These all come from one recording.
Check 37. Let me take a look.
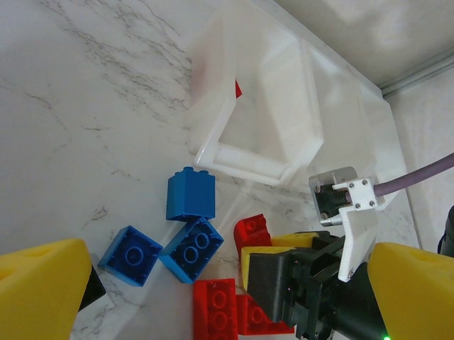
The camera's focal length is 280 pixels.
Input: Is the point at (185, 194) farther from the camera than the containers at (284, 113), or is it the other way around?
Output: the containers at (284, 113)
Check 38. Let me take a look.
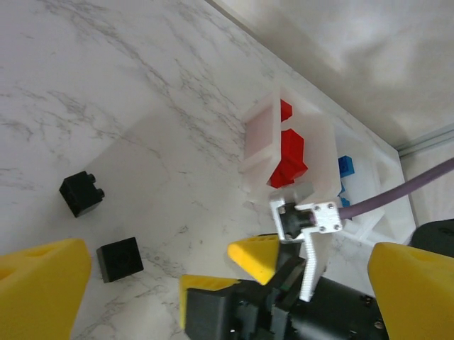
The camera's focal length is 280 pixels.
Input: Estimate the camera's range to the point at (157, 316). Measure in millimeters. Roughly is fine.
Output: roughly 268 mm
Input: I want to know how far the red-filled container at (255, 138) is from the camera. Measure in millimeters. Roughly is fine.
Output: roughly 406 mm
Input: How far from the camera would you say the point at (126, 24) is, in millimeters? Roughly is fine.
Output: roughly 379 mm
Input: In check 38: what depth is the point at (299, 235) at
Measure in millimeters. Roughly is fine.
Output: roughly 193 mm
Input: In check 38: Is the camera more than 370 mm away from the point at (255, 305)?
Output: no
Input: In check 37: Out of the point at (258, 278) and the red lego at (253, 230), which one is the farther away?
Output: the red lego at (253, 230)
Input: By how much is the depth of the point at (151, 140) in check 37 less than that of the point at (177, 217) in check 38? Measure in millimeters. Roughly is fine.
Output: 60 mm
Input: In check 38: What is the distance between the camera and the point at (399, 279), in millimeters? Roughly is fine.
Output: roughly 82 mm
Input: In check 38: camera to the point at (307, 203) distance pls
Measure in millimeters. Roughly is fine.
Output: roughly 188 mm
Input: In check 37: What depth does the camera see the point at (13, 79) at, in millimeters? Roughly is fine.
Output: roughly 203 mm
